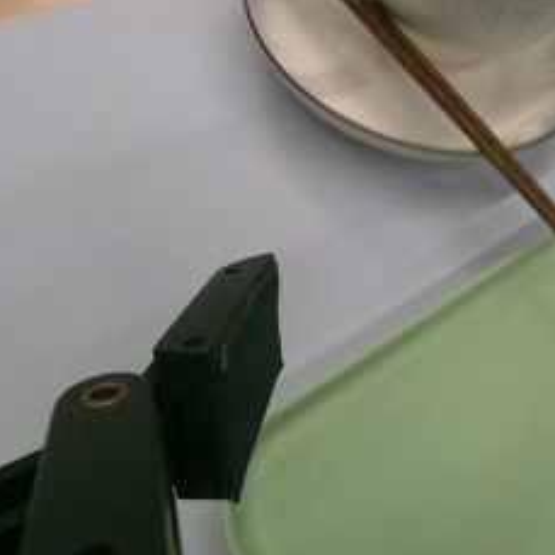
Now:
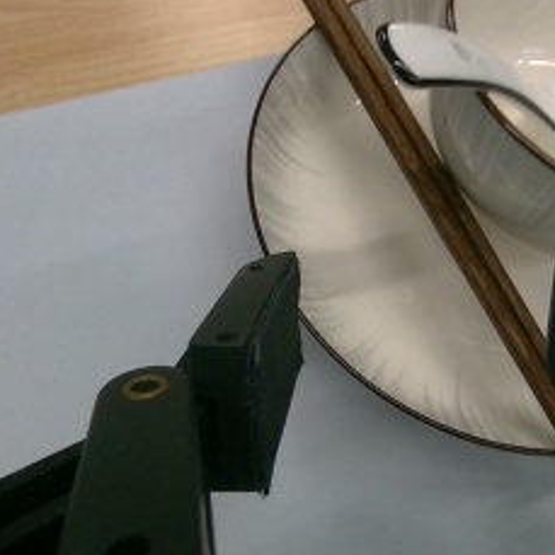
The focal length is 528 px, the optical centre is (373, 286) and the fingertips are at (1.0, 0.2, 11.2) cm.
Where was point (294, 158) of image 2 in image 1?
[271, 18]
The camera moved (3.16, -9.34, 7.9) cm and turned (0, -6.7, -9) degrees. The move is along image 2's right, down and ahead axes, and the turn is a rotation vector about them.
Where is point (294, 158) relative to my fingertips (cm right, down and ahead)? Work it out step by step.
In image 1: (271, 18)
Lens distortion: small
Without the rotation = (271, 18) rotated by (0, 6.7, 9) degrees = (376, 13)
Disparity in y = 13 - 158 = -145 px
Pixels from centre = 13 - 286 = -273 px
Depth = (focal length * move down - pixels from centre * move ahead) / disparity = (528 * (-9.34) - (-273) * 7.9) / (-145) = (-4931.52 - (-2156.7)) / (-145) = -2774.82 / (-145) = 19.1 cm
Right of the camera = (x - centre x) * depth / focal length = (294 - 373) * 19.1 / 528 = -2.9 cm
Down from the camera = (y - centre y) * depth / focal length = (158 - 286) * 19.1 / 528 = -4.6 cm
Offset = (right, down, depth) - fingertips = (-2.9, -4.6, 19.1) - (1.0, 0.2, 11.2) = (-3.9, -4.8, 7.9) cm
If I closed now, would that point be between the fingertips? no
